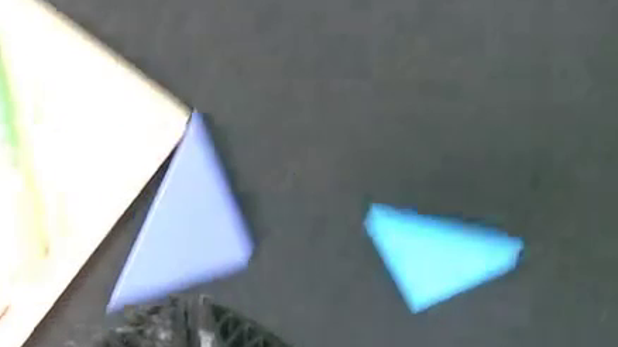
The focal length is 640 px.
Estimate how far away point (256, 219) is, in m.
0.20
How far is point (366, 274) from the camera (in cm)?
21.0
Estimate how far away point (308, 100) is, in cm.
19.0
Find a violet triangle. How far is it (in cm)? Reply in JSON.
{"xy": [189, 229], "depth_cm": 20.2}
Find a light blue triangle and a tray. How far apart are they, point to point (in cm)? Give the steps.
Light blue triangle: pixel (438, 254), depth: about 20.5 cm
Tray: pixel (52, 268), depth: about 20.6 cm
Difference in the image plane: about 12.3 cm
Depth difference = 20.6 - 20.5 = 0.1 cm
Distance = sqrt(difference in the image plane^2 + depth difference^2) = sqrt(12.3^2 + 0.1^2) = 12.3 cm
